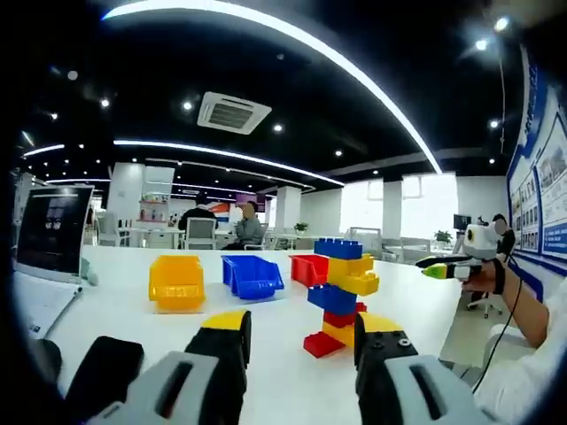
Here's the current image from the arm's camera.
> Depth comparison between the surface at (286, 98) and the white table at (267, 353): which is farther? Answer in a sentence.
Depth comparison of the surface at (286, 98) and the white table at (267, 353): the farther is the surface at (286, 98).
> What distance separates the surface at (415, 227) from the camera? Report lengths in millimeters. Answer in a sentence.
The surface at (415, 227) has a depth from the camera of 4088 millimeters.
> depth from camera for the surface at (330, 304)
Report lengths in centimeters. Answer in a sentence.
In this image, the depth of the surface at (330, 304) is roughly 21.9 centimeters.
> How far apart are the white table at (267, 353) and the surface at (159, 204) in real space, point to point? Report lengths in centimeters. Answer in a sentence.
The vector from the white table at (267, 353) to the surface at (159, 204) has a length of 405.4 centimeters.
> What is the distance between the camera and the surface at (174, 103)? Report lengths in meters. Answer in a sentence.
The estimated depth of the surface at (174, 103) from the camera is 1.903 meters.
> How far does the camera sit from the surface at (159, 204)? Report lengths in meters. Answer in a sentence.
The surface at (159, 204) appears at a camera distance of 3.081 meters.
